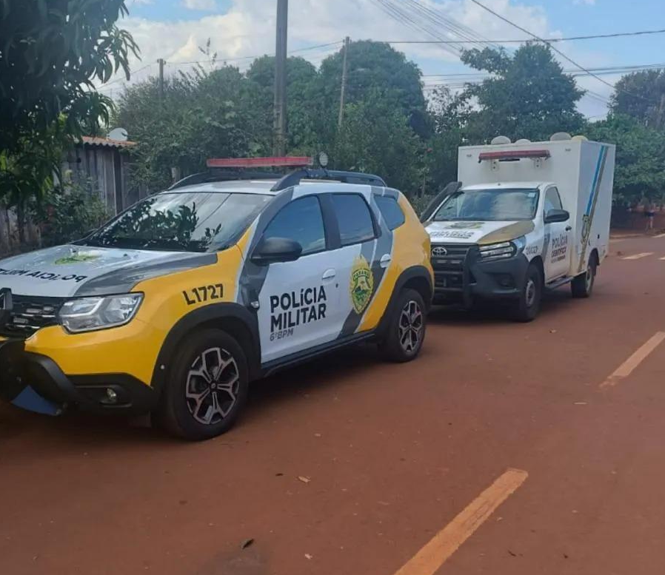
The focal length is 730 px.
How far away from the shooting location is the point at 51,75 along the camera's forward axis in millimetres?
5094

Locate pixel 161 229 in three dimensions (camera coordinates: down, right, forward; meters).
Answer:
(-0.45, -1.35, 5.74)

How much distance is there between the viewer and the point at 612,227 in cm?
3587

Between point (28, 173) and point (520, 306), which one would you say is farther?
point (520, 306)

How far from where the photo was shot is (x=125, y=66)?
537 cm

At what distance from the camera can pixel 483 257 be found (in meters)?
9.47

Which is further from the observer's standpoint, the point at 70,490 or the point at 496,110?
the point at 496,110

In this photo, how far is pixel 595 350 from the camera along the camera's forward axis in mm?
8040

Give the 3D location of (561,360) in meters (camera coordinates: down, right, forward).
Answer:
(0.75, 2.36, 7.53)

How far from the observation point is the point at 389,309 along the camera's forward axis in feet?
22.8

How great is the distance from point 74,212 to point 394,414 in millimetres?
6162

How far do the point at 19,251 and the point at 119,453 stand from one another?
6.10 metres

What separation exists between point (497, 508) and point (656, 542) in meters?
0.80

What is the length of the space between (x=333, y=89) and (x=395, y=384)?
36.9 meters

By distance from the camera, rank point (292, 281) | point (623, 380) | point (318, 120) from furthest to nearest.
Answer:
point (318, 120), point (623, 380), point (292, 281)

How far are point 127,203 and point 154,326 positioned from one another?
29.2ft

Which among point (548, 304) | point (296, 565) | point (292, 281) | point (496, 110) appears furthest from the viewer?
point (496, 110)

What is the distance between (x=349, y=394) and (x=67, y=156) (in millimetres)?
5177

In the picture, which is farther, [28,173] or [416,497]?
[28,173]

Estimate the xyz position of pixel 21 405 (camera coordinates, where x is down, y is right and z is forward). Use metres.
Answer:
(0.74, -1.94, 4.59)

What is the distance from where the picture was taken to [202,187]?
6.26m

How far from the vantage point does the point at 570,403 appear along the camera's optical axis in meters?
5.98

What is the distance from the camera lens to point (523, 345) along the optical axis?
327 inches
